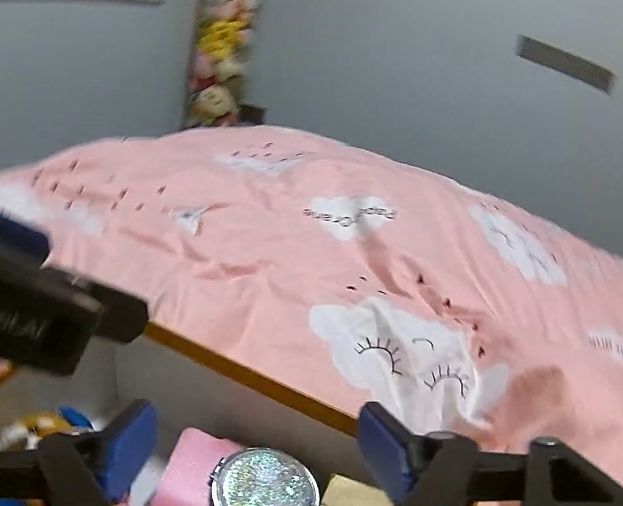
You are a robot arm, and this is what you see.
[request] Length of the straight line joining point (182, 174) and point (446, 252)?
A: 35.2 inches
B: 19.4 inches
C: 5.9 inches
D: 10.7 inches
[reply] B
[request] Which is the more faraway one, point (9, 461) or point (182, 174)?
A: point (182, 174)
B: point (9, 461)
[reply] A
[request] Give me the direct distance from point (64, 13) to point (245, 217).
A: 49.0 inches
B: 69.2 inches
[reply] A
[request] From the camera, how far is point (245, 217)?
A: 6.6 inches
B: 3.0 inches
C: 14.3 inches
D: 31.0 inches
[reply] D
